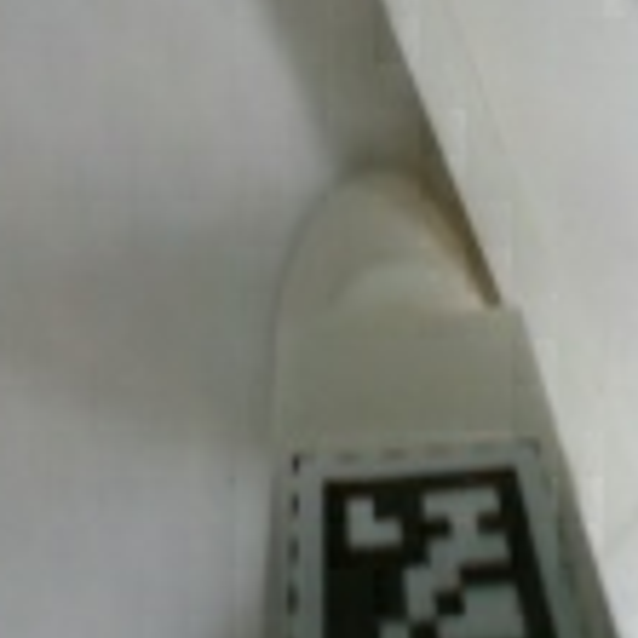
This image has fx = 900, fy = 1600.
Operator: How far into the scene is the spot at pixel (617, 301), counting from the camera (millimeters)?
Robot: about 123 mm
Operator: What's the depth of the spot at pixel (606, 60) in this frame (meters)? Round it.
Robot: about 0.12 m
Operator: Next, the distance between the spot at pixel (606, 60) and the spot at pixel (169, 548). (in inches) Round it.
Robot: about 3 in
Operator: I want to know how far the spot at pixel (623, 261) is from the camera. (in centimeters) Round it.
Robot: about 12 cm
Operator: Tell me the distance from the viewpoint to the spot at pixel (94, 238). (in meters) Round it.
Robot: about 0.15 m
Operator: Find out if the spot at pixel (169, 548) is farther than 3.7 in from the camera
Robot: yes
